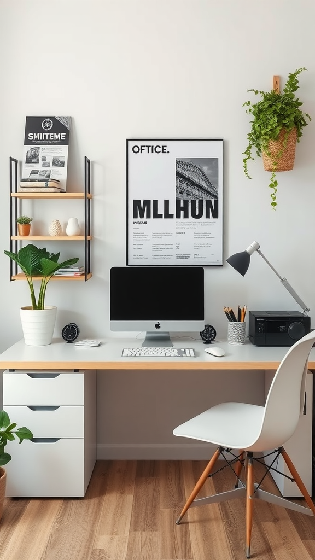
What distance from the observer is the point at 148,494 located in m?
2.54

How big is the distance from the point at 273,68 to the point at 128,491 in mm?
2528

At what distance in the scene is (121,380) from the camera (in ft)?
9.86

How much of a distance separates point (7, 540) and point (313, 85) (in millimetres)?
2868

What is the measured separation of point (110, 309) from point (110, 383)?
49 centimetres

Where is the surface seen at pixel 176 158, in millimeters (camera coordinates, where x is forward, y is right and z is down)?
(2896, 115, -719)

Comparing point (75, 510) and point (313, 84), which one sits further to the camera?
point (313, 84)

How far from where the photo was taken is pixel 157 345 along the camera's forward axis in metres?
2.68

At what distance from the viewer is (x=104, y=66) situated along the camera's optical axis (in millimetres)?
2887

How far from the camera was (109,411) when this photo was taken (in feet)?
9.89

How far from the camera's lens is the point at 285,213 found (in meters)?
2.94

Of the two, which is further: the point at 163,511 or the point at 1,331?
the point at 1,331

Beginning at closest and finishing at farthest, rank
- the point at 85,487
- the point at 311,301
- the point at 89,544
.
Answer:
the point at 89,544, the point at 85,487, the point at 311,301

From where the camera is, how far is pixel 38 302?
2912 millimetres

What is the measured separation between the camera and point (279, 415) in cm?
199

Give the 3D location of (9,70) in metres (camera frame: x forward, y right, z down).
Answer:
(2.89, -0.88, -1.24)

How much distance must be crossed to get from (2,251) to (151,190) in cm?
98

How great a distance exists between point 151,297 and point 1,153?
1.26 meters

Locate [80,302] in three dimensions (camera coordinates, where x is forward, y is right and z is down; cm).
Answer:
(299, -47, 14)

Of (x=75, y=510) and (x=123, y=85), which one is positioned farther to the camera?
(x=123, y=85)

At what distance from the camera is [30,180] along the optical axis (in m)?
2.78

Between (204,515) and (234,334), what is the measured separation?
93 cm

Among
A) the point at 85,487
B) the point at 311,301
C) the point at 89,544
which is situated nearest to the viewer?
the point at 89,544
